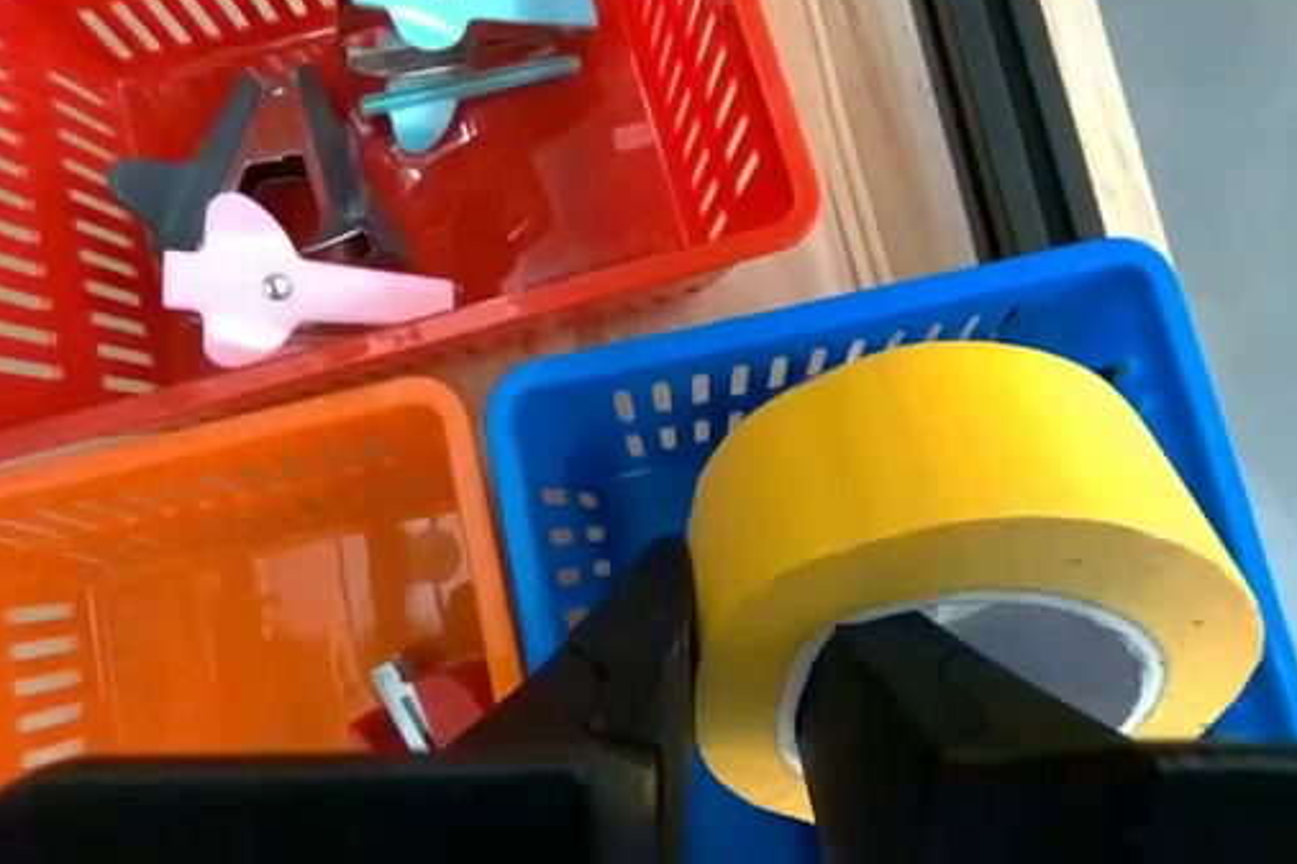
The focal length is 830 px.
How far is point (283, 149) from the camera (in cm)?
17.7
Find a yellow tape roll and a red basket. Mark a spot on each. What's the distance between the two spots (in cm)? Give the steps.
Yellow tape roll: at (949, 480), depth ~ 7.3 cm
Red basket: at (32, 67), depth ~ 17.0 cm
Difference in the image plane ~ 17.5 cm
Depth difference = 17.0 - 7.3 = 9.7 cm
Distance = sqrt(difference in the image plane**2 + depth difference**2) = sqrt(17.5**2 + 9.7**2) = 20.0 cm
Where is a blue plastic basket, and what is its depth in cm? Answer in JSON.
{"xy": [608, 416], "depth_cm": 14.4}
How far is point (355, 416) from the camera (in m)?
0.130
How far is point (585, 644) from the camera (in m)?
0.075
